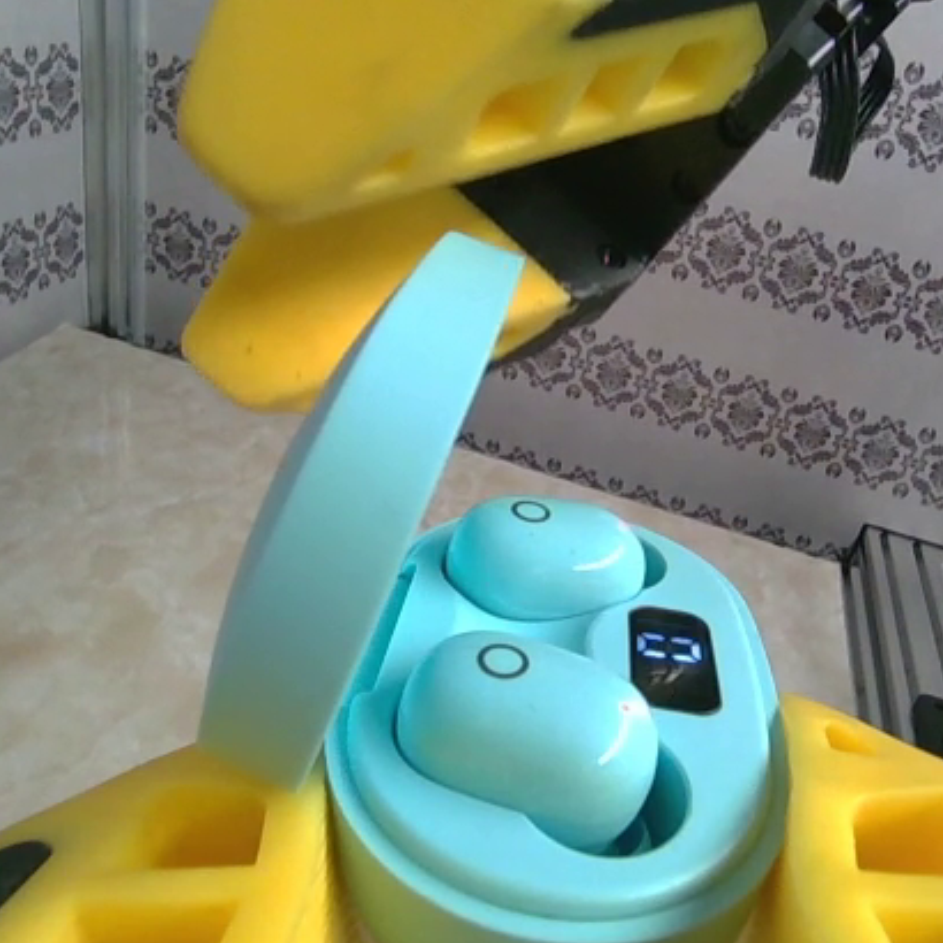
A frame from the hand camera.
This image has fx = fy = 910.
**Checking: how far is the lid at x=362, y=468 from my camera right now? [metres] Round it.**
Looks like 0.06 m.

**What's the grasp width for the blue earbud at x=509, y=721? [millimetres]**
13 mm, roughly.

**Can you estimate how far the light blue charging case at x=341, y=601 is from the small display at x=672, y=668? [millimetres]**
37 mm

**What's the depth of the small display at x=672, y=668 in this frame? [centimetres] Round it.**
8 cm or so.

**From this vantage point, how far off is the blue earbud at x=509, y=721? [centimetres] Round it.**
Its depth is about 7 cm.

